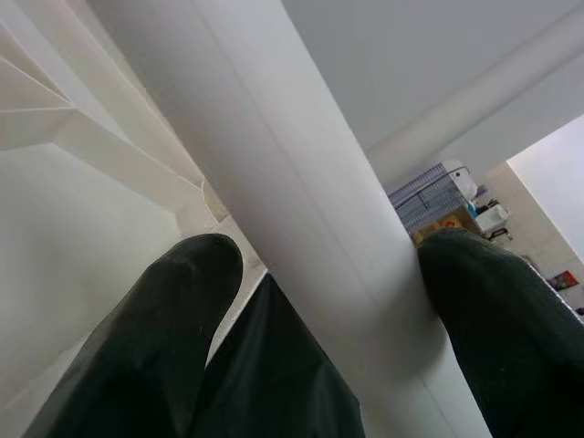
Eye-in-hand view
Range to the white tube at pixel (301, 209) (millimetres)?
The camera is 74 millimetres from the white tube at pixel (301, 209).
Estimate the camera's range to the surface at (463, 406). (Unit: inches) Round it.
Approximately 3 inches.
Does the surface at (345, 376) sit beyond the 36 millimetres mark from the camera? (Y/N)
Y
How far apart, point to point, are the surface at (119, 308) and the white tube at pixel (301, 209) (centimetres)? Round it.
I get 4 centimetres.
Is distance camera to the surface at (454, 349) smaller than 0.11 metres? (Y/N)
Y
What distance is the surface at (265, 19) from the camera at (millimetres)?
Its depth is about 69 millimetres.
